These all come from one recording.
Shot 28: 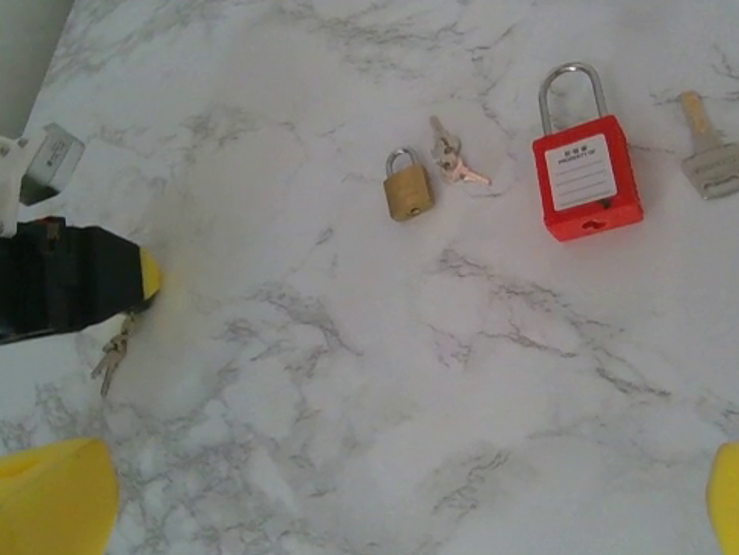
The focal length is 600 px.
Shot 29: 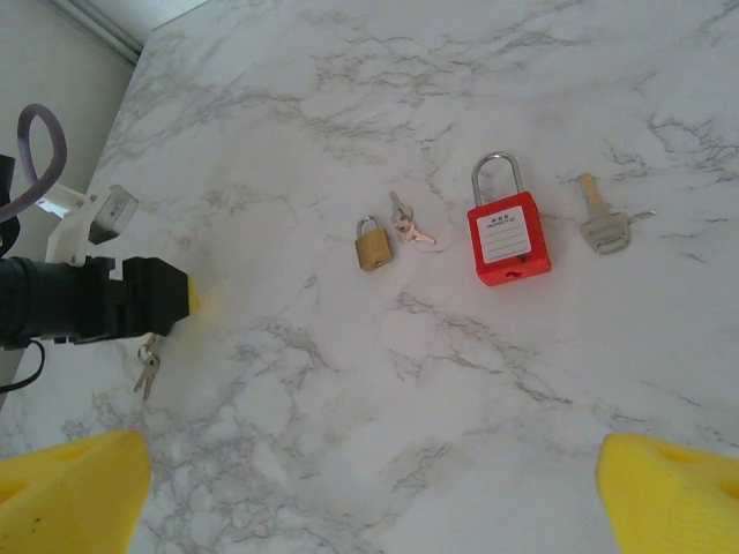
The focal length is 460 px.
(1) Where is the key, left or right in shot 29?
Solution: right
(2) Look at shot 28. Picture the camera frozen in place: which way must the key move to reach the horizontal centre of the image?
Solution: left
